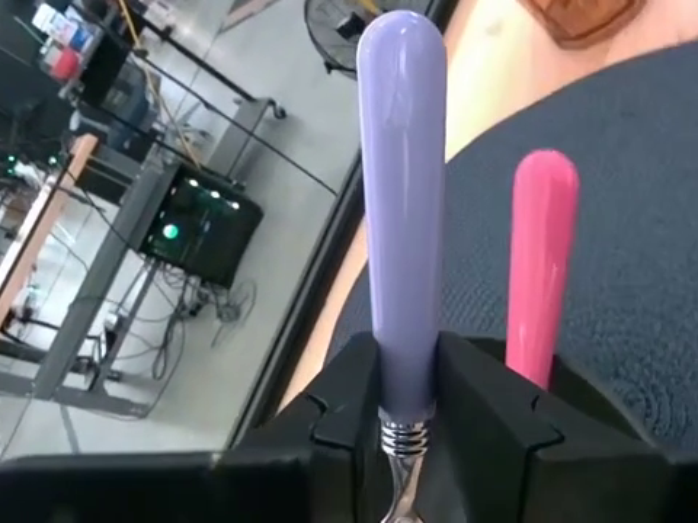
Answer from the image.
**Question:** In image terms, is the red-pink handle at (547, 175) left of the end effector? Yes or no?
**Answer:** No

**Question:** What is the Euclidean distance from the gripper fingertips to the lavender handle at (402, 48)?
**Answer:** Straight-line range from the fingertips to the lavender handle at (402, 48): 6.4 cm.

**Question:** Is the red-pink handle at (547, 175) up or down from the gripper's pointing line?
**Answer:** In the end effector's frame, pointing straight at the red-pink handle at (547, 175) requires the gripper to move up.

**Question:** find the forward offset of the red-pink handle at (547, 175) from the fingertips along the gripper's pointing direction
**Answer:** The approach-axis offset between the TCP and the red-pink handle at (547, 175) is 3.2 cm.

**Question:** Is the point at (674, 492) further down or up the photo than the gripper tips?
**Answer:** The point at (674, 492) is further down in the photo.

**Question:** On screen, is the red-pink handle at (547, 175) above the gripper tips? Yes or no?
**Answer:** Yes.

